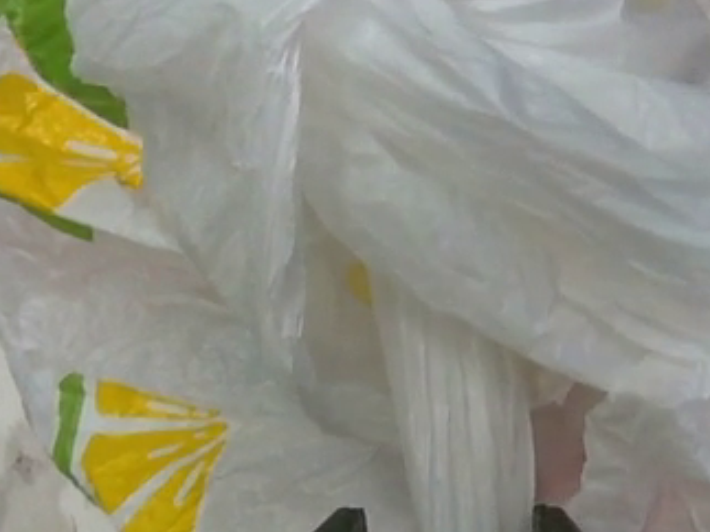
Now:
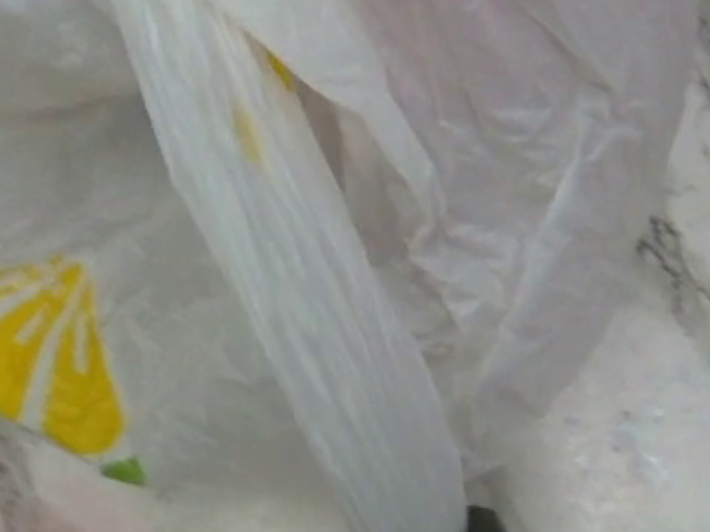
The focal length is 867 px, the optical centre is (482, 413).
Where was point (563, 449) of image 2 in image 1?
out of view
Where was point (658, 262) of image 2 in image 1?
out of view
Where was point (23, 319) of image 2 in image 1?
out of view
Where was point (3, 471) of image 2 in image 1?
out of view
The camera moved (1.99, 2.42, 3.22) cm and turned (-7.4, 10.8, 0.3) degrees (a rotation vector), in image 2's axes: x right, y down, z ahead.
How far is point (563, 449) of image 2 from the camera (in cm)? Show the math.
In image 1: out of view, so can't triangulate
Estimated depth: about 23.4 cm
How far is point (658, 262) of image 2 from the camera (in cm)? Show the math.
In image 1: out of view, so can't triangulate
Estimated depth: about 23.1 cm
